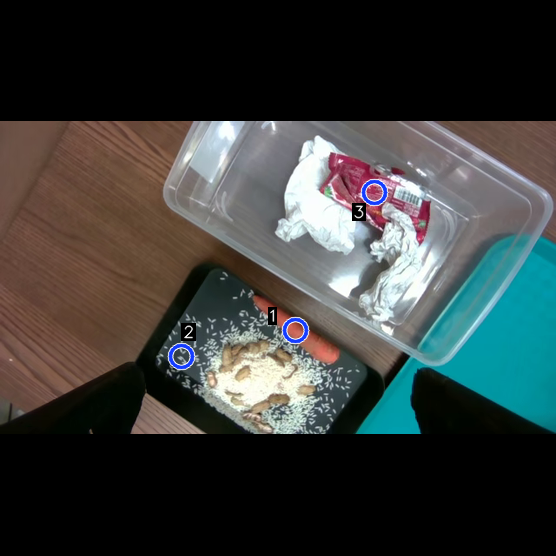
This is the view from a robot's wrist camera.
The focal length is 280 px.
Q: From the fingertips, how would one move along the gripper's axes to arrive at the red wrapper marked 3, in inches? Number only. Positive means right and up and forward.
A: [4.2, 0.8, 9.9]
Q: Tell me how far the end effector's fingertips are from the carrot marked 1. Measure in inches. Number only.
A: 10.0
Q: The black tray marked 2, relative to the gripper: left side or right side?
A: left
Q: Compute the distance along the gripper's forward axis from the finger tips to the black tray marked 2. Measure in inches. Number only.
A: 8.9
